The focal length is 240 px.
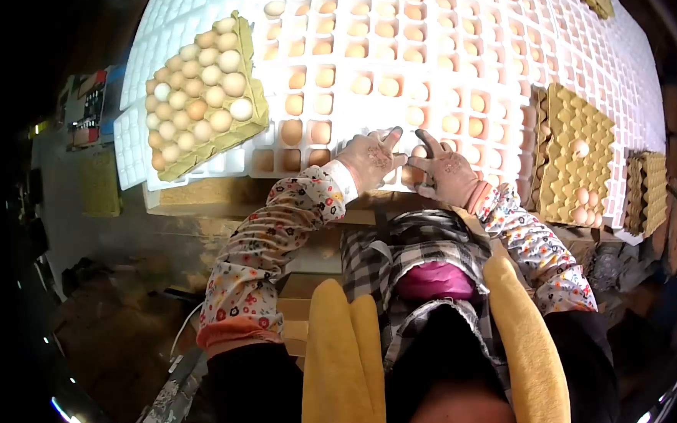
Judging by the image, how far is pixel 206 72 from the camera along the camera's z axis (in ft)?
1.062

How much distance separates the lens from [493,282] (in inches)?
8.19

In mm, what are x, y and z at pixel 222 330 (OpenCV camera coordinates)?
(-106, 103, 172)

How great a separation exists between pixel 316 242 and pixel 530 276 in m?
1.379

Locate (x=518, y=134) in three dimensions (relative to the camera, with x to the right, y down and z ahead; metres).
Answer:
(0.387, -0.176, 0.384)

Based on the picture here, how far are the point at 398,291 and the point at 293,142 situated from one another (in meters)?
0.330

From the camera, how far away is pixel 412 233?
0.401 meters

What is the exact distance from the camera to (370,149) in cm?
34.5

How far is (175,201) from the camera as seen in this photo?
65.9 centimetres

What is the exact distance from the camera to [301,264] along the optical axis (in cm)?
136.0

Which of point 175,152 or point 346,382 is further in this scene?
point 175,152

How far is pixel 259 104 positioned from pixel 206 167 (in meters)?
0.197

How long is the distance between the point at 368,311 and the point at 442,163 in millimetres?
251

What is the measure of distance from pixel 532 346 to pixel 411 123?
0.438 meters

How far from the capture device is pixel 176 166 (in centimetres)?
39.3

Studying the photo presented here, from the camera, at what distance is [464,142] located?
0.413 meters

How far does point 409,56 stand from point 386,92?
0.307 feet

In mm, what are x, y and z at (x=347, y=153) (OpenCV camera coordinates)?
(12, -85, 340)

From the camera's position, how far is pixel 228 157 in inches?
18.04
